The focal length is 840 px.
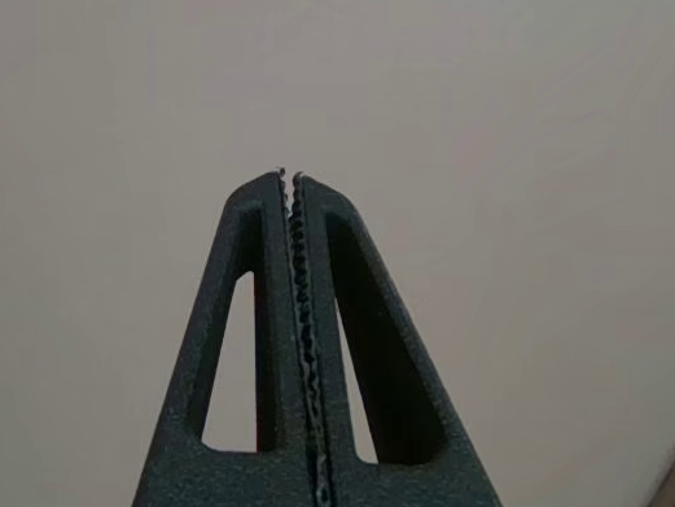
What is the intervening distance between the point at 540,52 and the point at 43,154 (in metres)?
0.298

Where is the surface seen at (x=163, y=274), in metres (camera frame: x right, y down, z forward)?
(-0.119, 0.014, 0.560)

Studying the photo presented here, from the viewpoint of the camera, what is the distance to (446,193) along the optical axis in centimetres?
53.3

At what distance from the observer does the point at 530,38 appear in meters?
0.474

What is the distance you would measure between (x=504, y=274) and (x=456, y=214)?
0.061 meters

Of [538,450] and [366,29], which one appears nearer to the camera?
[366,29]

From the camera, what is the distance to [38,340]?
1.940ft

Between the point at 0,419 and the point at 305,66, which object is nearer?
the point at 305,66

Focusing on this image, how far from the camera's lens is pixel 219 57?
0.468m

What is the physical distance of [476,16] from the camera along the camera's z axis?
18.29 inches

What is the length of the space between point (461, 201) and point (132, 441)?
32.9 centimetres

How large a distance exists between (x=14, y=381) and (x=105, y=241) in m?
0.161

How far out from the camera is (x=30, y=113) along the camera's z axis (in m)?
0.482

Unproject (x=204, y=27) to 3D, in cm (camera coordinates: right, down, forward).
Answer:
(-7.5, -12.5, 45.7)

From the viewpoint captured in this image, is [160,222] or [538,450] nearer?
[160,222]

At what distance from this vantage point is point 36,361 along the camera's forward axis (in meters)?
0.604

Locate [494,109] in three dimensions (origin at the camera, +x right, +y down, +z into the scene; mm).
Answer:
(88, -83, 500)

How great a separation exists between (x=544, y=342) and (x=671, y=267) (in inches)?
3.78

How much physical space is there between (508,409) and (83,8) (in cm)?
42.2

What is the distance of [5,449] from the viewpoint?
66.1 cm

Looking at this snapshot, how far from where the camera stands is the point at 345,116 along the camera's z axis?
49.7cm
